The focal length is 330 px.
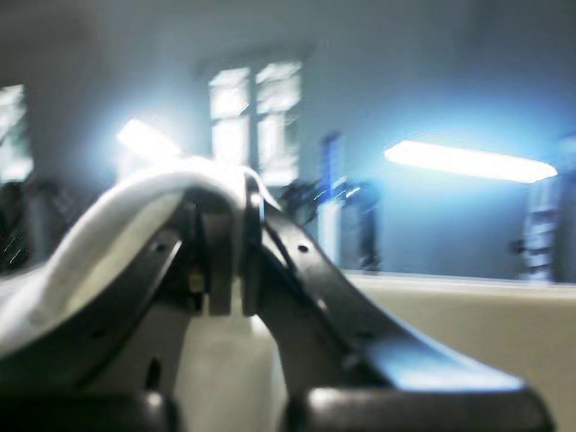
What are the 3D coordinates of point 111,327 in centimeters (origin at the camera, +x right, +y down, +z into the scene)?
(-3.1, 2.0, 5.5)

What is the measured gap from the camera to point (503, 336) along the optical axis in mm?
435

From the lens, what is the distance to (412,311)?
45.4 centimetres

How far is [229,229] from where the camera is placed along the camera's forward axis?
9.8cm

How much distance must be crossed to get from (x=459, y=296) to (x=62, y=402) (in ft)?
1.566

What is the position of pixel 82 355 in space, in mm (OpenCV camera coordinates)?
(-32, 22, 48)

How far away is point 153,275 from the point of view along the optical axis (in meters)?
0.069

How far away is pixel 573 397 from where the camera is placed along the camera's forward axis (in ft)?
1.402

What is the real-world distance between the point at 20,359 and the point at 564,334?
0.533m

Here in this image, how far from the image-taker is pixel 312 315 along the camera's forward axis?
6.6 centimetres

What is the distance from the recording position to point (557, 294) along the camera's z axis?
1.390 feet

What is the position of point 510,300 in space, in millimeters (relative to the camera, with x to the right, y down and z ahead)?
(266, 103, 429)

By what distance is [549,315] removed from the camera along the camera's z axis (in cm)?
42.1

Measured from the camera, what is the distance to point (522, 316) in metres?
0.428
